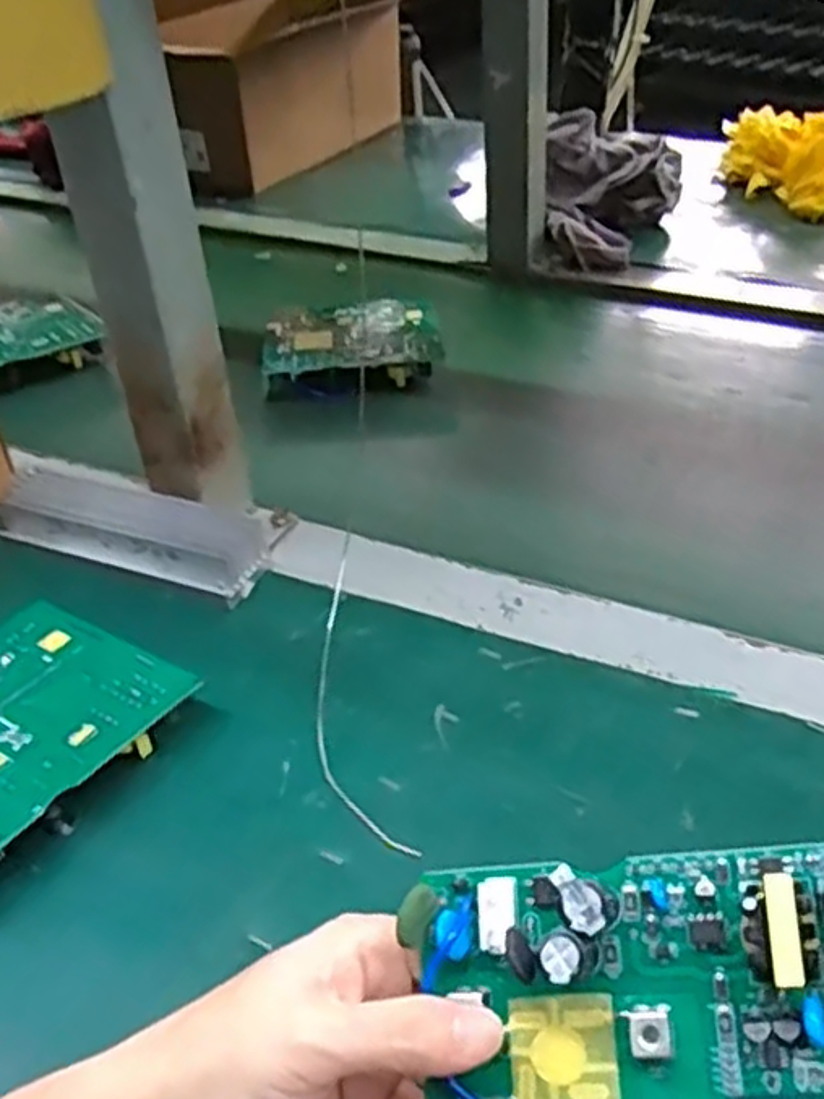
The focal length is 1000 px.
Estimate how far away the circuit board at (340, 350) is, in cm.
75.1
